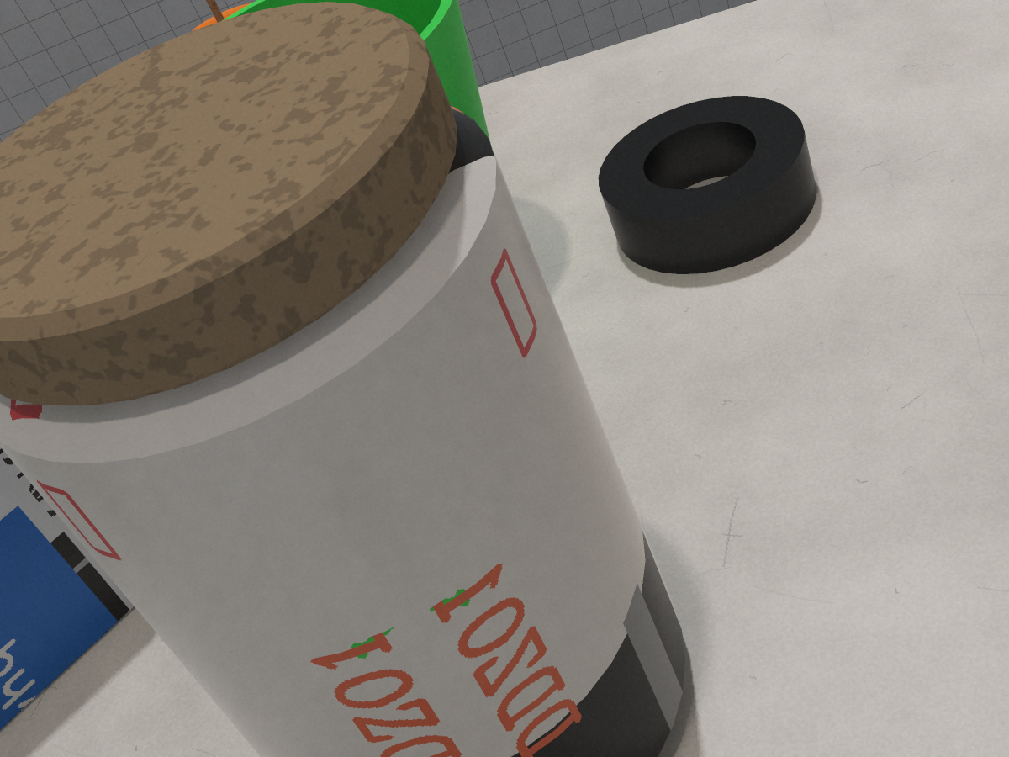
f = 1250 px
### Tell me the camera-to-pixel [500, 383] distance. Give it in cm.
approximately 17.4 centimeters

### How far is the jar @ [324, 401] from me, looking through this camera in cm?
approximately 15.5 centimeters

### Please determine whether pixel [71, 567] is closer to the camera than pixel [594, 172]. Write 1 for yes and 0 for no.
1

